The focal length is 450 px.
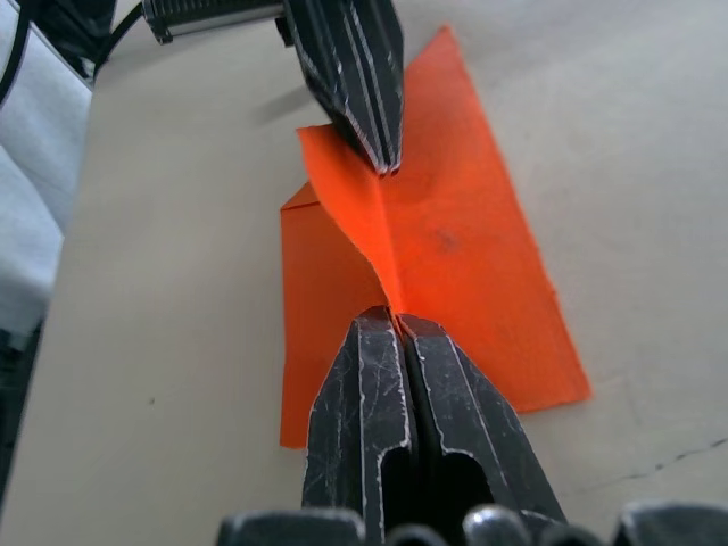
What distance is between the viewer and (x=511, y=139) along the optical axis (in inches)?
5.70

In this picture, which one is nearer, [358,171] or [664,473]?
[664,473]

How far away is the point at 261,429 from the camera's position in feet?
0.398

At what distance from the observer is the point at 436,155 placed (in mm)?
147

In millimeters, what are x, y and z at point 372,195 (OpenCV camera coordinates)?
(3, -23, 137)

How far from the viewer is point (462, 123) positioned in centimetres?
15.3

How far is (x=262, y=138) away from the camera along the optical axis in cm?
18.9

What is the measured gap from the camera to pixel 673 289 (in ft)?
0.355

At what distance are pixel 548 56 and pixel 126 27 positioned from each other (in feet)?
0.835

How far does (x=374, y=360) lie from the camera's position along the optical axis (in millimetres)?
73

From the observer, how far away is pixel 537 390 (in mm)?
104

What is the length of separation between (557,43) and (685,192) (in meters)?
0.078

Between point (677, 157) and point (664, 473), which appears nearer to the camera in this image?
point (664, 473)

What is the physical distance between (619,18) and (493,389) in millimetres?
162

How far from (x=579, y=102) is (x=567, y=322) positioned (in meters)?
0.080

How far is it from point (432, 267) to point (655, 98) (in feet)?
0.308

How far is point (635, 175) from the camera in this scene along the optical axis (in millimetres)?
127

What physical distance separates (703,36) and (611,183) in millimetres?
69

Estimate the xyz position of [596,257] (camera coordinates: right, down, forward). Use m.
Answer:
(0.061, -0.003, 0.117)

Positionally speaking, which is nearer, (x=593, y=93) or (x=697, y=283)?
(x=697, y=283)

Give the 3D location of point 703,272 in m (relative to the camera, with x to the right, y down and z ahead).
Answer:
(0.084, 0.001, 0.108)
